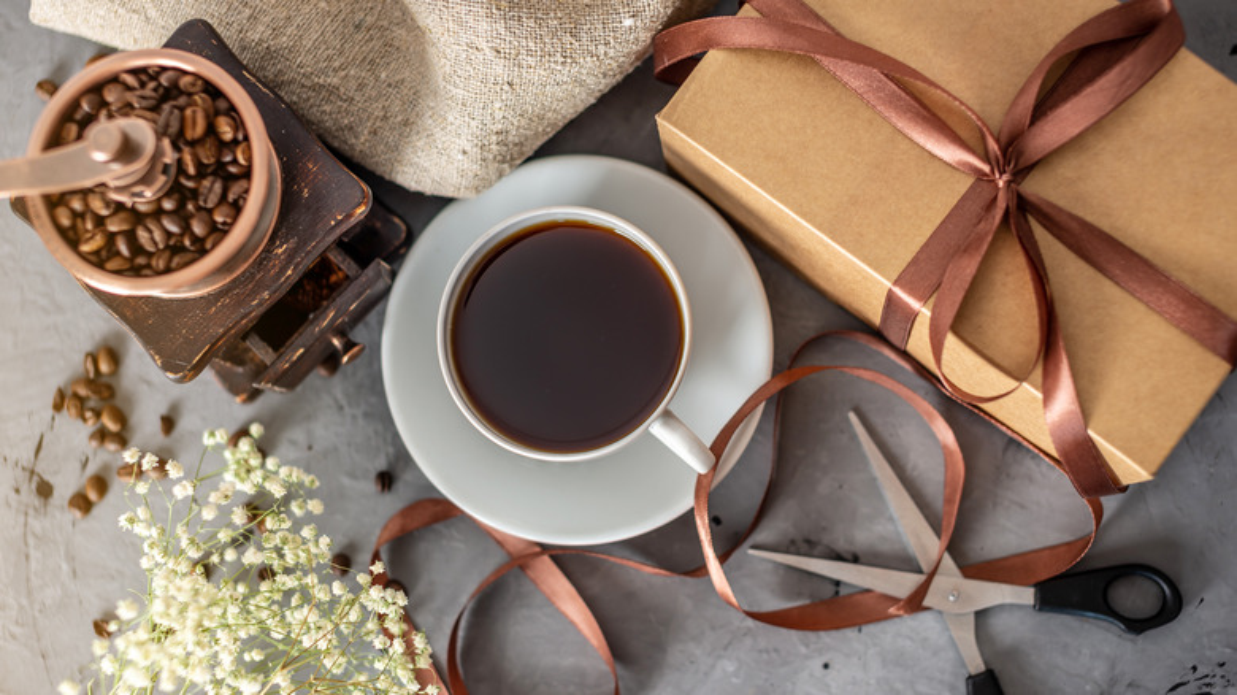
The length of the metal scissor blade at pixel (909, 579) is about 0.113 metres.
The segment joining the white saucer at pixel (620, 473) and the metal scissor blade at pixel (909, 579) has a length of 0.124 metres.
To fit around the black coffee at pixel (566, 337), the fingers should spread 0.085 metres.
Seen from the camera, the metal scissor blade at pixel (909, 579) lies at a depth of 0.433 metres.
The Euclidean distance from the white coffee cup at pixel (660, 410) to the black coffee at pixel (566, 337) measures 0.052 metres.
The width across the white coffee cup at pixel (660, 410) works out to 0.089 metres.
